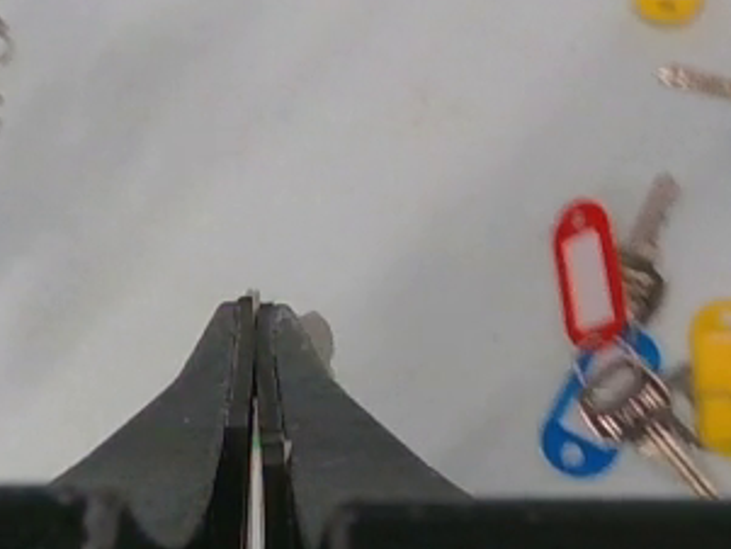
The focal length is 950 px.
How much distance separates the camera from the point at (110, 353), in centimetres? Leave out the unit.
32.6

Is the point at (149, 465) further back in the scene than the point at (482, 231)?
No

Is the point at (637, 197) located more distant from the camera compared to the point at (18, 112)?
No

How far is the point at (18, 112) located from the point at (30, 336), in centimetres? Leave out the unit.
10.0

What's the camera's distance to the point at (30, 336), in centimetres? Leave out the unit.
33.3

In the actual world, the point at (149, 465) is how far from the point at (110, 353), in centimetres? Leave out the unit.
25.0

